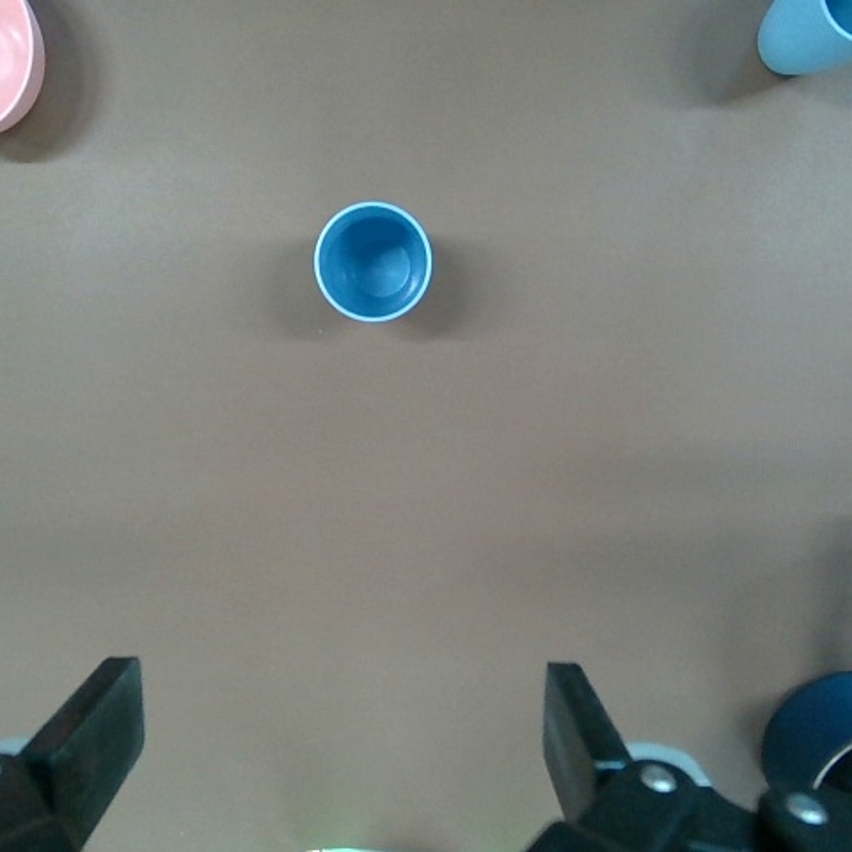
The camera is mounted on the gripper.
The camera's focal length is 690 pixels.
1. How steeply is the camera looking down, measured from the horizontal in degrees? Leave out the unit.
78
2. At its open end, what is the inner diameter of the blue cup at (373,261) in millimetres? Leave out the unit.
72
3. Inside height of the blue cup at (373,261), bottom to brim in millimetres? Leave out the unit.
102
